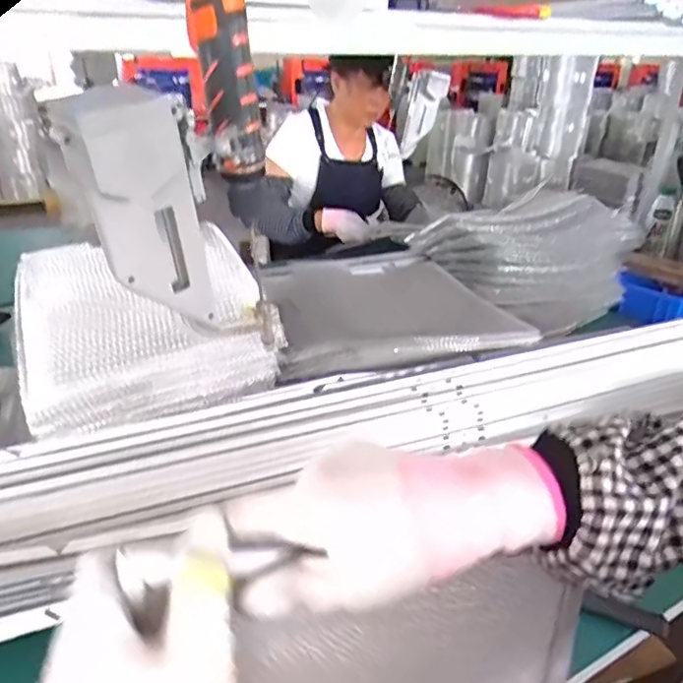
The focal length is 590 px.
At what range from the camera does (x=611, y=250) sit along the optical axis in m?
1.122

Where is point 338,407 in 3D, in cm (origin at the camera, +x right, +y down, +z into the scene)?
(-0.4, 8.3, 73.6)

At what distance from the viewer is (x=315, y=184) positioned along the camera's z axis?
63.96 inches

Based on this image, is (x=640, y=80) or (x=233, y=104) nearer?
(x=233, y=104)

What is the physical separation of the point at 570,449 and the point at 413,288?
0.643 meters

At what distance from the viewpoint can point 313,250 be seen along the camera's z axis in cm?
160.5

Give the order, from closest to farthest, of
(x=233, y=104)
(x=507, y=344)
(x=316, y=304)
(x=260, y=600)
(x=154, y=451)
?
(x=260, y=600) < (x=233, y=104) < (x=154, y=451) < (x=507, y=344) < (x=316, y=304)

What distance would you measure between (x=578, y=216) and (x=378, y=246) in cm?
40.1

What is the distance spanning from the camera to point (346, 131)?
1573 mm

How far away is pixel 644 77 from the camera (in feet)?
7.915

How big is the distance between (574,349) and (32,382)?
2.222 feet

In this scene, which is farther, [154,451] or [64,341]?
[154,451]

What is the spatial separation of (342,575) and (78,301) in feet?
1.659

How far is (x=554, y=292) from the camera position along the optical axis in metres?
1.093

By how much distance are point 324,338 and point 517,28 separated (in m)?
0.446

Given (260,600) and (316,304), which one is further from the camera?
(316,304)

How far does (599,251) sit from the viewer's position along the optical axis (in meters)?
1.104

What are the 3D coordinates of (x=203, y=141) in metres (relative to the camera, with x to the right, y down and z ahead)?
(-0.093, -0.135, 0.400)

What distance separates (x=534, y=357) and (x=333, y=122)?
999 mm

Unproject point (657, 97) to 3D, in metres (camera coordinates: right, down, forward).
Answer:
(1.281, -0.986, 2.398)

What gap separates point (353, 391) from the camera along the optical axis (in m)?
0.750

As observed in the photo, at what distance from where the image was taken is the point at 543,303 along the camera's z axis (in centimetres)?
110.9

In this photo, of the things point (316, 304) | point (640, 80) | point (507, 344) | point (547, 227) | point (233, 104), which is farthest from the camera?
point (640, 80)
